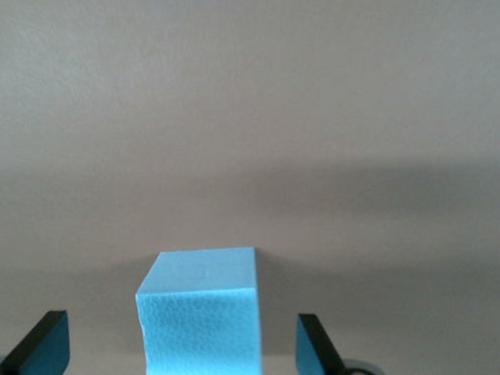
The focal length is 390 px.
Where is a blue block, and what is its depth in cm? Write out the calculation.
Pixel: (196, 299)
Edges: (142, 330), (259, 323)
Size in the image = sqrt((259 - 142)^2 + (330 - 323)^2) = 117 px
True size: about 5.7 cm
Distance = focal length * true size / size in the image = 390 * 5.7 / 117 = 19.0 cm
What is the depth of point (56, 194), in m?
0.247
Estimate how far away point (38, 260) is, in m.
0.255
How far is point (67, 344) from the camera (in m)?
0.153
